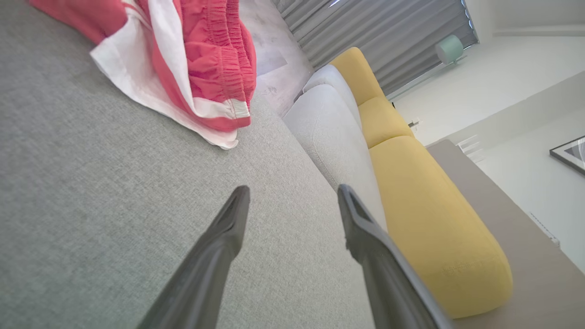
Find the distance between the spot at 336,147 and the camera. 73.4 centimeters
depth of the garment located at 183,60 17.1 centimeters
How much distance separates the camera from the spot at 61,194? 11.2 centimeters
